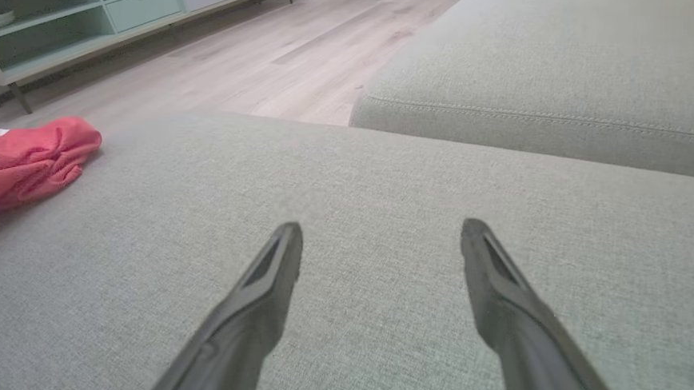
What's the camera-distance offset of the surface at x=165, y=37 beyond the surface at x=321, y=130? 2159mm
What distance is the surface at x=356, y=185 from the camera at? 315mm
Which sits closer to the camera, the surface at x=309, y=284 or the surface at x=450, y=92, in this frame? the surface at x=309, y=284
Range to the surface at x=451, y=89? 528mm
300mm: is the surface at x=409, y=145 farther than that from the camera? yes
How far is the surface at x=451, y=89 away from the surface at x=356, y=185? 286mm
